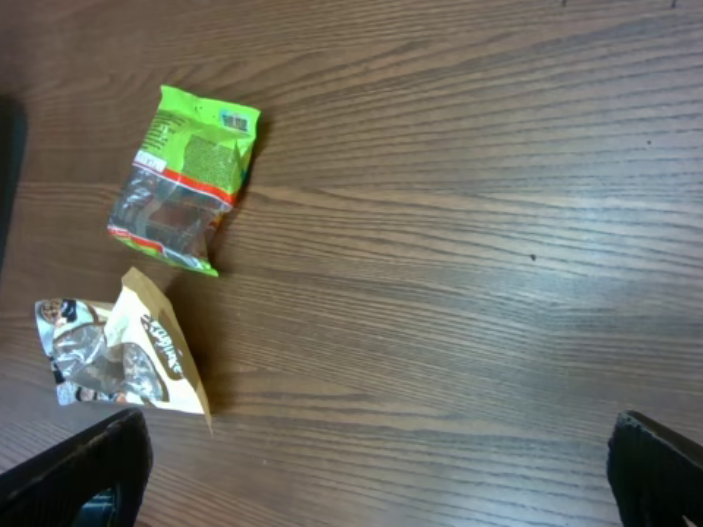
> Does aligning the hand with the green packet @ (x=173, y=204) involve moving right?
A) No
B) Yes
A)
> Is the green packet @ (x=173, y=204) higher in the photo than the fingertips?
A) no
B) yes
B)
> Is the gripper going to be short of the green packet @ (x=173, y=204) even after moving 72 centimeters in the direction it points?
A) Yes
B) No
B)
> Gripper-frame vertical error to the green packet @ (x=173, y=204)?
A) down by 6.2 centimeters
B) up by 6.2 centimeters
A)
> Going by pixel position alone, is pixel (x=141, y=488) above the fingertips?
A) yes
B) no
B)
